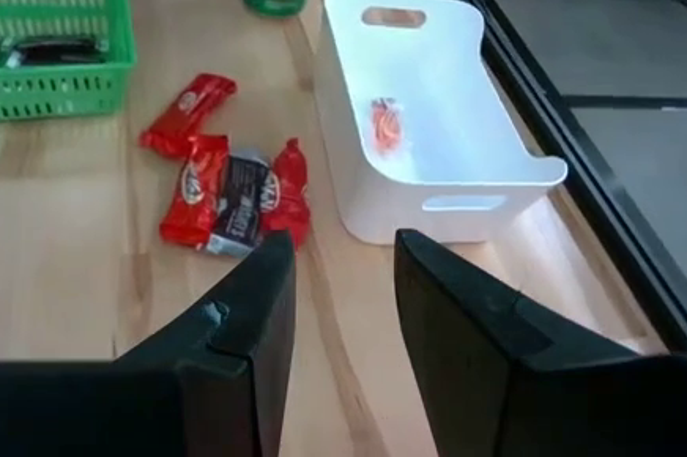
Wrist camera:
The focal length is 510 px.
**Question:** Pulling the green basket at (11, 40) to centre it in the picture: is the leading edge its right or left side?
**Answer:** Right

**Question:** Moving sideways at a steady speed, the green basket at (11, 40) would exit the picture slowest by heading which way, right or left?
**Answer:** Right

